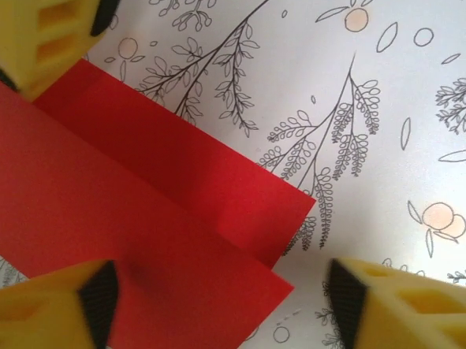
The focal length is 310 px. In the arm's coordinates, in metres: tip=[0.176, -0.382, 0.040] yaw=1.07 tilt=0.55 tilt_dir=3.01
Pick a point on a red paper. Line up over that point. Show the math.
Red paper: pixel (256, 210)
Where the gripper would land: (235, 253)
Gap right in the picture ≈ 0.008 m
Gap up in the picture ≈ 0.016 m
Picture right, in the arm's axes = (cos(yaw), sin(yaw)) = (cos(1.07), sin(1.07)) = (0.480, 0.877)
Picture up, in the arm's axes = (-sin(yaw), cos(yaw)) = (-0.877, 0.480)
Move = gap right * picture right + gap up * picture up = 0.008 * (0.480, 0.877) + 0.016 * (-0.877, 0.480) = (-0.010, 0.015) m
New position = tip + move = (0.176, -0.382) + (-0.010, 0.015) = (0.166, -0.367) m
Distance to move = sqrt((-0.010)^2 + 0.015^2) = 0.018 m
Already lined up (within 0.02 m)? 0.018 < 0.02, so yes
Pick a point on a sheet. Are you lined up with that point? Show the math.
Sheet: pixel (326, 75)
Where the gripper would land: (235, 253)
Gap right in the picture ≈ 0.035 m
Gap up in the picture ≈ 0.065 m
Picture right, in the arm's axes = (cos(yaw), sin(yaw)) = (cos(1.07), sin(1.07)) = (0.480, 0.877)
Picture up, in the arm's axes = (-sin(yaw), cos(yaw)) = (-0.877, 0.480)
Move = gap right * picture right + gap up * picture up = 0.035 * (0.480, 0.877) + 0.065 * (-0.877, 0.480) = (-0.040, 0.062) m
New position = tip + move = (0.176, -0.382) + (-0.040, 0.062) = (0.136, -0.320) m
Distance to move = sqrt((-0.040)^2 + 0.062^2) = 0.074 m
Lined up (within 0.02 m)? 0.074 >= 0.02, so no
